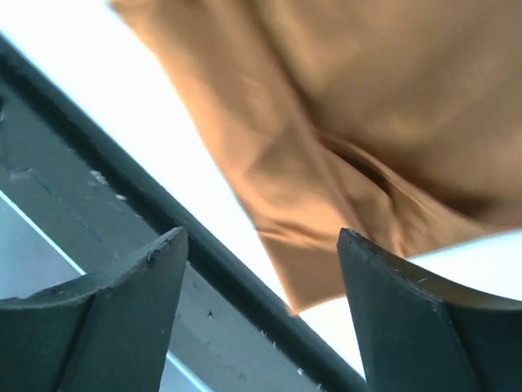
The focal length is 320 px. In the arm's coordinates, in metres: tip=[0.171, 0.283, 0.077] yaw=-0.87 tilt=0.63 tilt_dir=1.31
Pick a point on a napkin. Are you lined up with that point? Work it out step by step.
Napkin: pixel (326, 147)
Spot straight below the gripper: (289, 199)
Error right in the picture ≈ 0.016 m
Error up in the picture ≈ 0.028 m
Picture right, in the arm's axes = (cos(yaw), sin(yaw)) = (cos(-0.87), sin(-0.87)) = (0.645, -0.764)
Picture up, in the arm's axes = (-sin(yaw), cos(yaw)) = (0.764, 0.645)
Move = error right · picture right + error up · picture up = 0.016 · (0.645, -0.764) + 0.028 · (0.764, 0.645) = (0.032, 0.006) m
New position = tip + move = (0.171, 0.283) + (0.032, 0.006) = (0.203, 0.289) m
Length of the move = √(0.032² + 0.006²) = 0.033 m
Lined up (within 0.02 m)? 0.033 ≥ 0.02, so no
